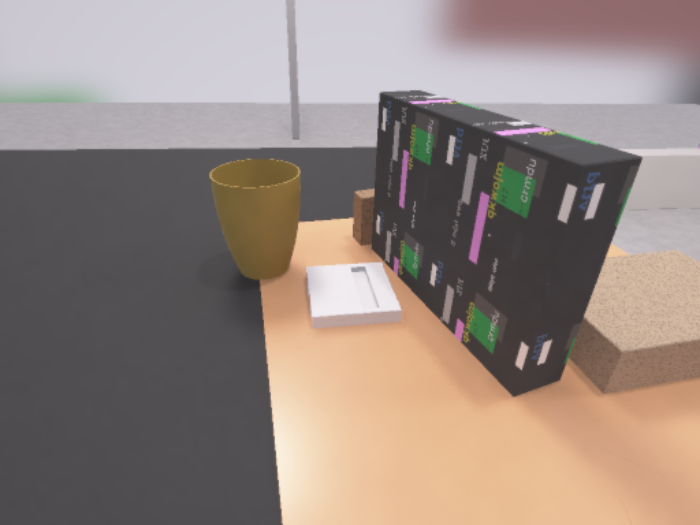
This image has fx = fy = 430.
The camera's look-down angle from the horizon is 30°.
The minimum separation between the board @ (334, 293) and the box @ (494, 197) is 1.2 centimeters.
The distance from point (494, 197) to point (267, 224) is 19.5 centimeters.
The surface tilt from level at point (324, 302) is 0°.
